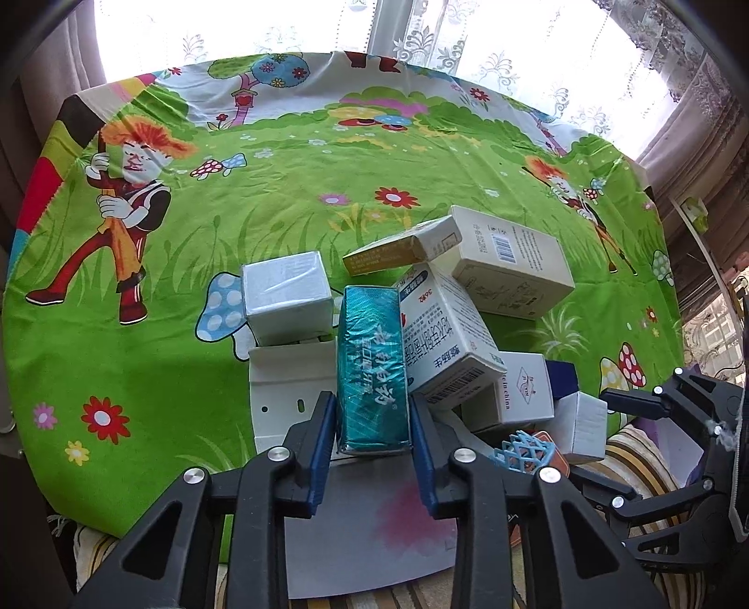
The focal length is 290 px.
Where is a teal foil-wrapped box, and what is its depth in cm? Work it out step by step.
Position in the image: (371, 370)
Endpoints: (337, 370), (405, 370)
Size in pixels = 405 - 337 = 68 px
Real size ~ 2.7 cm
Distance = focal length * real size / size in pixels = 290 * 2.7 / 68 = 11.5 cm
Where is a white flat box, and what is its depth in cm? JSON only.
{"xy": [286, 389], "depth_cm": 15.4}
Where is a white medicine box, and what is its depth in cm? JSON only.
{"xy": [445, 337], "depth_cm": 12.1}
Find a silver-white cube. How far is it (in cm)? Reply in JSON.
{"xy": [286, 295], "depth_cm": 13.6}
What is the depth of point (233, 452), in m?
0.135
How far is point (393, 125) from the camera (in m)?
0.331
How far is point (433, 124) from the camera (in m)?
0.356
